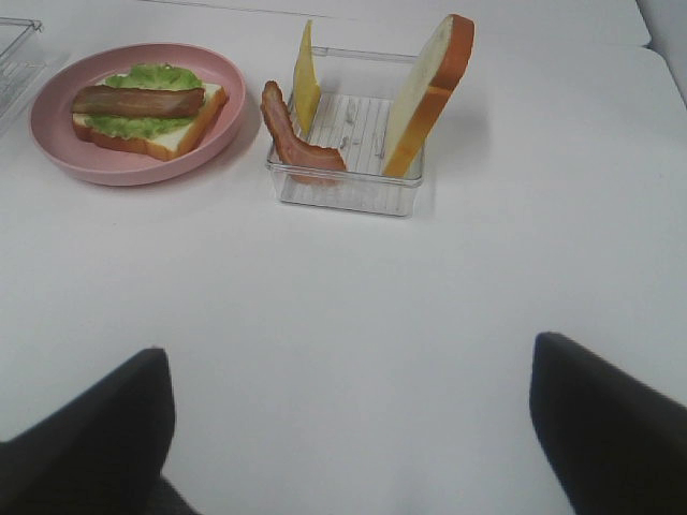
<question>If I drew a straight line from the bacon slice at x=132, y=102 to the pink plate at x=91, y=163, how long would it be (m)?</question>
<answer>0.07 meters</answer>
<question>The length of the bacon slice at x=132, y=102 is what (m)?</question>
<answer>0.12 meters</answer>
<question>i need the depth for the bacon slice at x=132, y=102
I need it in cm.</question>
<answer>52 centimeters</answer>
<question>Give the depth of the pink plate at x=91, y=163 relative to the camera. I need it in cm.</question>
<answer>50 centimeters</answer>
